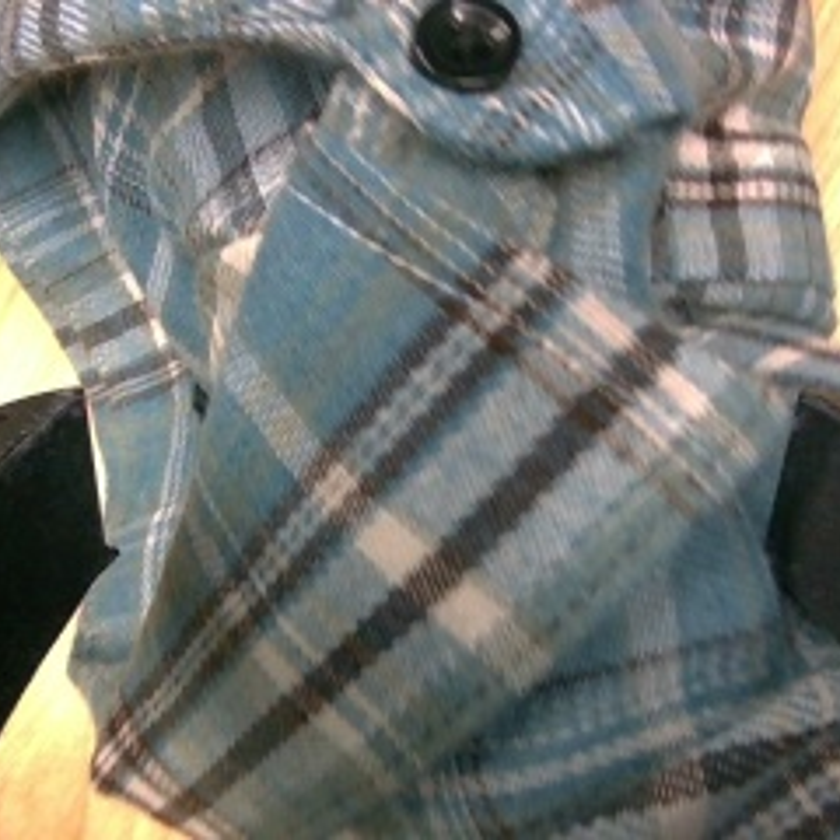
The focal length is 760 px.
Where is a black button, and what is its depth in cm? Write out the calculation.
Pixel: (467, 40)
Edge pixels: (411, 47), (519, 47)
Size in pixels = 519 - 411 = 108 px
Actual size ~ 1.1 cm
Depth = focal length * actual size / size in pixels = 760 * 1.1 / 108 = 7.7 cm
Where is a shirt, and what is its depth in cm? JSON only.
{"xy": [418, 351], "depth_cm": 6.9}
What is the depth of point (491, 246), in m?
0.066
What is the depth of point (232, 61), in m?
0.098
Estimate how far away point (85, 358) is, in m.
0.177
